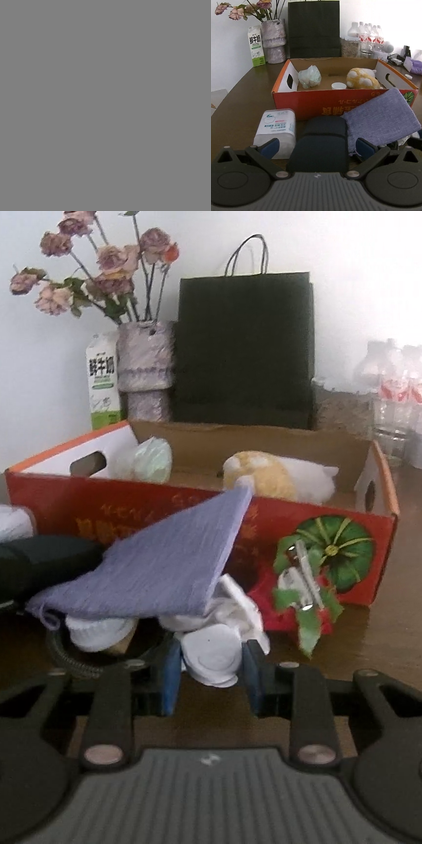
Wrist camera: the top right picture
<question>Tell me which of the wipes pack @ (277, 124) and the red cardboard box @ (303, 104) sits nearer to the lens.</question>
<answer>The wipes pack.</answer>
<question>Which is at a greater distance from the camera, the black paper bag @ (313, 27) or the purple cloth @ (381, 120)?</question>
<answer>The black paper bag.</answer>
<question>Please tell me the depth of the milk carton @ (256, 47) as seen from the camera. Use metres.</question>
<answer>Approx. 0.535 metres.</answer>
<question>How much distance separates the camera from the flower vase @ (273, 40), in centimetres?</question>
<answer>Approx. 50.7 centimetres.</answer>
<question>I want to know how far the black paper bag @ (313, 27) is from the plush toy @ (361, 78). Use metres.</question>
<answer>Approx. 0.393 metres.</answer>
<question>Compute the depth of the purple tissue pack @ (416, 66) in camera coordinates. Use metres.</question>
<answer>Approx. 0.495 metres.</answer>
